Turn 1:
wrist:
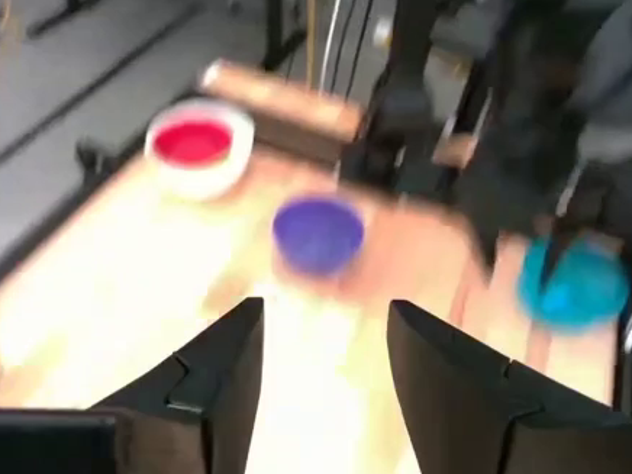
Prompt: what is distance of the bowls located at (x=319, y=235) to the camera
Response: 0.607 meters

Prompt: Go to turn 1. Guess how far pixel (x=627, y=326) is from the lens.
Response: 0.583 meters

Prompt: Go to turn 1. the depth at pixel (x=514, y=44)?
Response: 0.329 meters

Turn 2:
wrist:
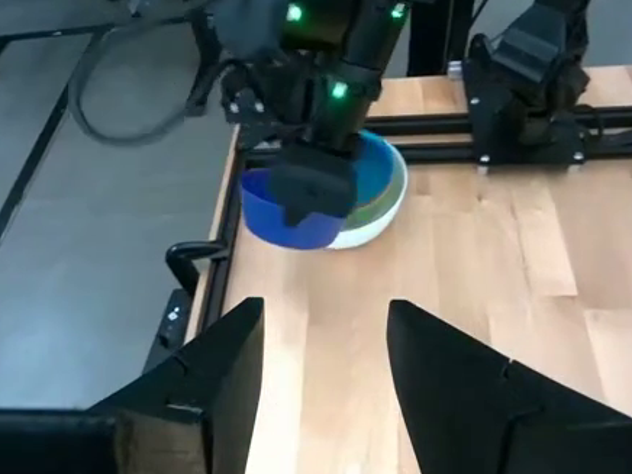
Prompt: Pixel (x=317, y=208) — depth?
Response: 0.330 meters

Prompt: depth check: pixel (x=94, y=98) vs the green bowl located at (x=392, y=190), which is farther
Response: pixel (x=94, y=98)

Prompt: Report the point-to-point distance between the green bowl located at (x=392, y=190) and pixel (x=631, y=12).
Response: 2.087 meters

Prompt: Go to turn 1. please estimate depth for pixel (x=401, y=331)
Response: 0.097 meters

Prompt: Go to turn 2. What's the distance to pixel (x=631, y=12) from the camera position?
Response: 1.997 meters

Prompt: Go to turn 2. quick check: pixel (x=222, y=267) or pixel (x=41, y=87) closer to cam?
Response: pixel (x=222, y=267)

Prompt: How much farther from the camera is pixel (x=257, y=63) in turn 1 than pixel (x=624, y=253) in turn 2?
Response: 1.912 meters

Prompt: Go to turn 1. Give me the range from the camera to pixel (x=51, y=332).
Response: 0.532 meters

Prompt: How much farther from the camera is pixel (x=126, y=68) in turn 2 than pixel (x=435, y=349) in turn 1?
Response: 2.175 meters

